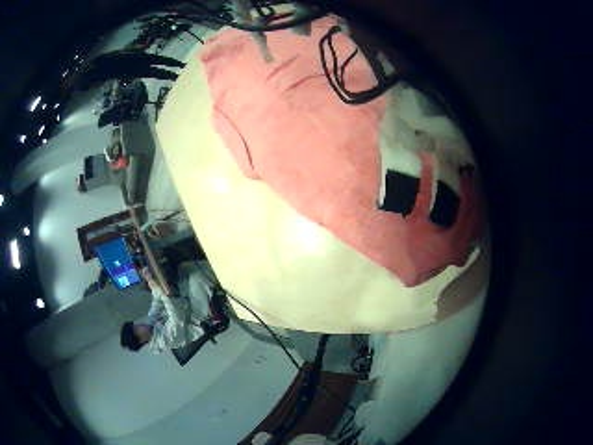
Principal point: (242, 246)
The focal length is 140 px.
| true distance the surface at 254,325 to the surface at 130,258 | 1.8 m |
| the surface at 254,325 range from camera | 1.8 m |
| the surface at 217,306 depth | 1.3 m |
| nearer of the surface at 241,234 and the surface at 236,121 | the surface at 236,121 |
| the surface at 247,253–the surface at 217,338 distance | 2.2 m |
